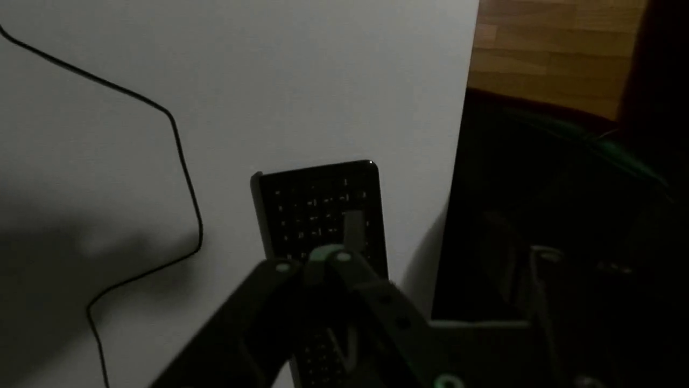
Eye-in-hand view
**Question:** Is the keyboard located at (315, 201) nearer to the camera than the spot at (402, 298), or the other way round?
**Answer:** The spot at (402, 298)

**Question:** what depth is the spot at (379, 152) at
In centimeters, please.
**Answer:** 46.7cm

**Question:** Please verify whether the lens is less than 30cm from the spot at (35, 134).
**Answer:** No

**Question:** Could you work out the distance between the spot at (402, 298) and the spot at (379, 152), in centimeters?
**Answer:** 37.9cm

